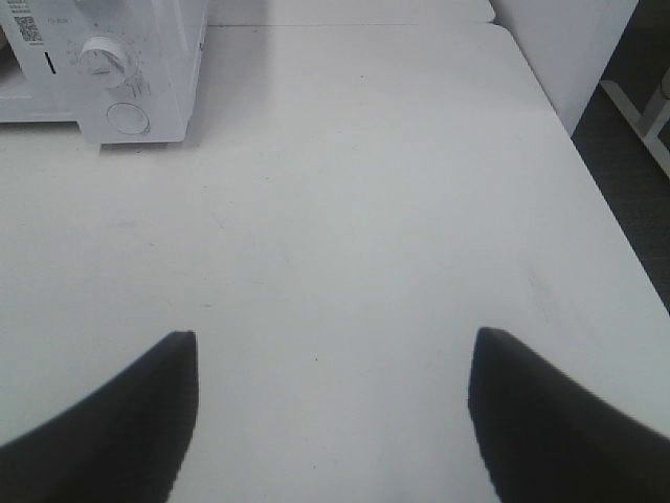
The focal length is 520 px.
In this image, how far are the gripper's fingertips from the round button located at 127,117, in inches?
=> Around 16.9 in.
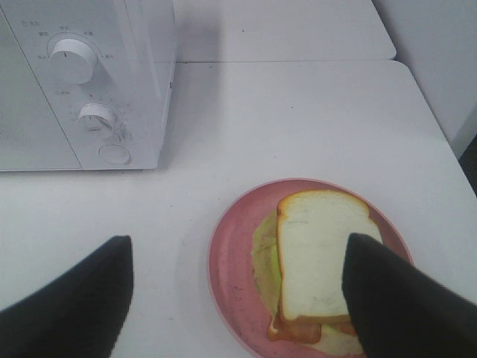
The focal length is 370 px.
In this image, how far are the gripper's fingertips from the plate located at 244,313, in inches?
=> Around 10.9 in.
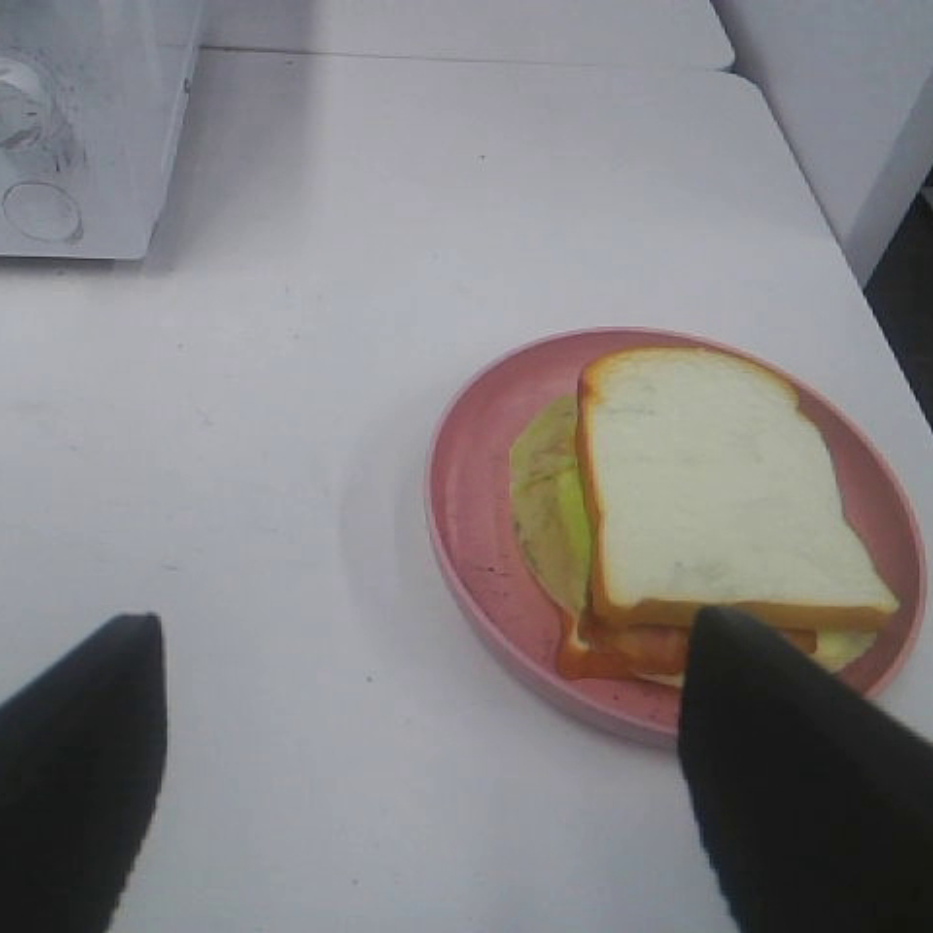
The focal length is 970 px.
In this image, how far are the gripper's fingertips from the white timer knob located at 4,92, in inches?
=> Around 15.1 in.
